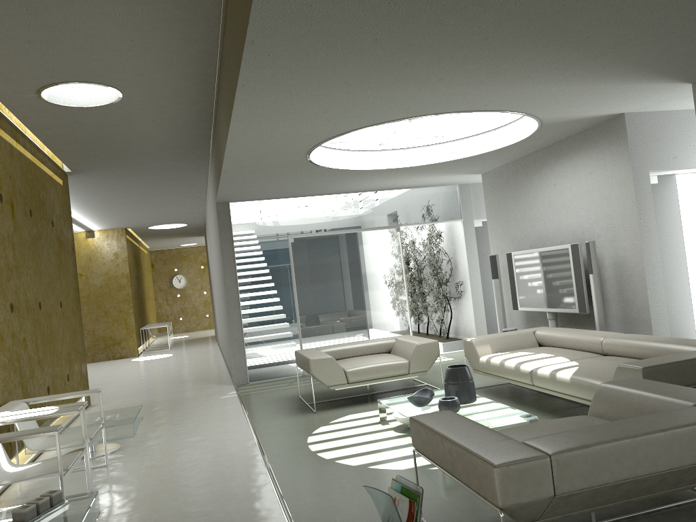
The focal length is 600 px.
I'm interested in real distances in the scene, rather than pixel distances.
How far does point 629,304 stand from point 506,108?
2.52m

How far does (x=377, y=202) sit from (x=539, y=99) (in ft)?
14.9

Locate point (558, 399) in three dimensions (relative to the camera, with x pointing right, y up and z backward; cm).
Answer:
(199, -132, -571)

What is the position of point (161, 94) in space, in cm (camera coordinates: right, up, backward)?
(-177, 158, -572)

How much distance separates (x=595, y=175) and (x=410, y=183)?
3.14 meters

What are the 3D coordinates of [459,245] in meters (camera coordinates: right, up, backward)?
(1.86, 0.26, -10.05)

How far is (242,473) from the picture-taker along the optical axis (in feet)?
14.9

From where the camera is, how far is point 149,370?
11.9m

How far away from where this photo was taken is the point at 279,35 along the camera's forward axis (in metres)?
3.21

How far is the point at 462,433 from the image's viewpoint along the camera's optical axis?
9.37 feet

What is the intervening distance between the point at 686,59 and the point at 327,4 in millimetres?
3054

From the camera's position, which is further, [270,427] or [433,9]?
[270,427]

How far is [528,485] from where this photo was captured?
2386 millimetres

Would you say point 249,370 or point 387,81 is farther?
point 249,370

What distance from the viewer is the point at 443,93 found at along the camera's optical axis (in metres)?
4.64

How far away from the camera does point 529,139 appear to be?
684 centimetres

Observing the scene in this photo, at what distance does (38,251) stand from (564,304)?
5929 mm

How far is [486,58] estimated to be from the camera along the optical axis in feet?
12.9

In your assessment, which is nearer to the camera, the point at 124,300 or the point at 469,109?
the point at 469,109

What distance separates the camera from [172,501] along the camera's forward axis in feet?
13.4

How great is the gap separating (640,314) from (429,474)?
3283mm

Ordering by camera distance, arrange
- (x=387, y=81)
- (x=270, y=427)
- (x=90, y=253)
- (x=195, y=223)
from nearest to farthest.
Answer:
1. (x=387, y=81)
2. (x=270, y=427)
3. (x=90, y=253)
4. (x=195, y=223)

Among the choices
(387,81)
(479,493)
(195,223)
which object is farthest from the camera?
(195,223)
